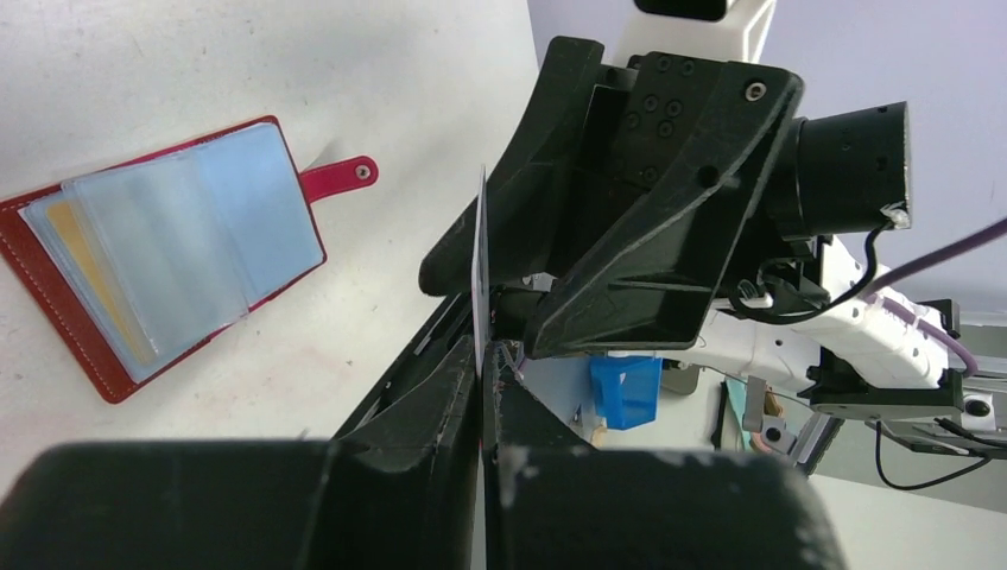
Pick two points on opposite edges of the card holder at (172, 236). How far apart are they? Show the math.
Actual size: about 15.3 cm
Opposite edges: (46, 311), (287, 151)
Size in the image = sqrt((287 - 46)^2 + (311 - 151)^2) = 289 px
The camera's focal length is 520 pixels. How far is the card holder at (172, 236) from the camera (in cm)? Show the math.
Depth = focal length * actual size / size in the image = 520 * 15.3 / 289 = 27.5 cm
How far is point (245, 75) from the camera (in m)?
0.31
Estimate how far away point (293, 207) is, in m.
0.33
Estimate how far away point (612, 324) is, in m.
0.18
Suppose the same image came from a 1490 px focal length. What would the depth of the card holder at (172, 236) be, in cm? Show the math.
Depth = focal length * actual size / size in the image = 1490 * 15.3 / 289 = 78.9 cm
